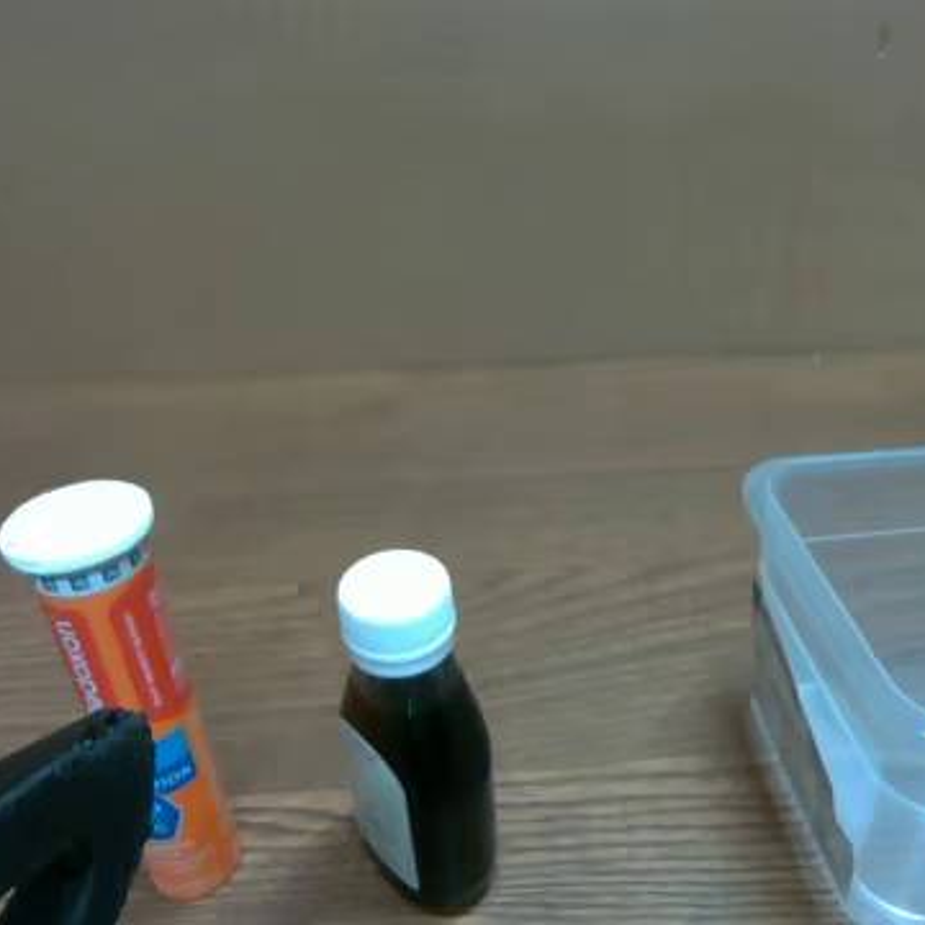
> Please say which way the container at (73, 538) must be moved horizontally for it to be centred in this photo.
Right
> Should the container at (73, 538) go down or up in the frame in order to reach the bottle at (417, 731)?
Down
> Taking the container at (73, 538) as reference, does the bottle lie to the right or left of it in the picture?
Right
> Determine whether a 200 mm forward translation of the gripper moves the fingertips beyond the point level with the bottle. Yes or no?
Yes
